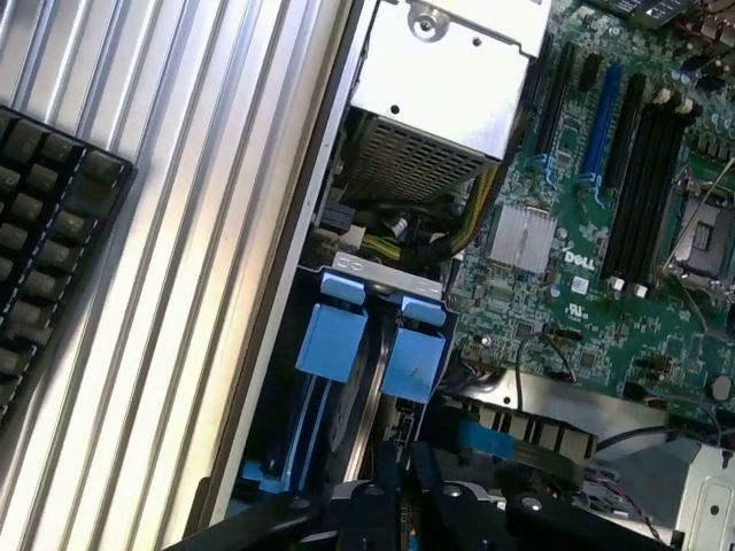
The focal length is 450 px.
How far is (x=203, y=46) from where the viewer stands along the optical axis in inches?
12.20

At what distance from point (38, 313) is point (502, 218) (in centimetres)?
29.8

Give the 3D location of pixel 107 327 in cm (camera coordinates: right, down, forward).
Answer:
(-17.4, 3.1, 30.1)

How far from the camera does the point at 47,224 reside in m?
0.26

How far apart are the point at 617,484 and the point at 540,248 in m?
0.17

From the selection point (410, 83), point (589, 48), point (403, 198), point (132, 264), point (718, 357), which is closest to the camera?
point (410, 83)

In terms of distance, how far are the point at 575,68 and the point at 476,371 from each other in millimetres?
238

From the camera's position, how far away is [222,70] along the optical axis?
31.3 cm

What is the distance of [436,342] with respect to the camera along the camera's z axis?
0.573 ft

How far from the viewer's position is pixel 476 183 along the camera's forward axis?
0.799 ft

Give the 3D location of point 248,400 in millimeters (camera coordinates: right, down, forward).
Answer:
(-39, 39, 149)

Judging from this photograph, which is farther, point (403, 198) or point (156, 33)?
point (156, 33)

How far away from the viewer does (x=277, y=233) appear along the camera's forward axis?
320 millimetres

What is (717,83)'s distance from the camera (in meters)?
0.36

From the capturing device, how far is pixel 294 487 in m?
0.20

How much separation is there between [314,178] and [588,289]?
0.869ft

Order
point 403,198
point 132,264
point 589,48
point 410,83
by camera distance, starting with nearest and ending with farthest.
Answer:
point 410,83
point 403,198
point 132,264
point 589,48

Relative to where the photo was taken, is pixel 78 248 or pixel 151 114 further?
pixel 151 114

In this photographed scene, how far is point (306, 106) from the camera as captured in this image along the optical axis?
0.32 m

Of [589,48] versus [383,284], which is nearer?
[383,284]

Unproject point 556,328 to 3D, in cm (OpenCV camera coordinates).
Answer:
(14.0, 3.6, 33.4)

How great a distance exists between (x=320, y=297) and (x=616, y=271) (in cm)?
26.3

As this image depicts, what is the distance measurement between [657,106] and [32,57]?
43.9cm
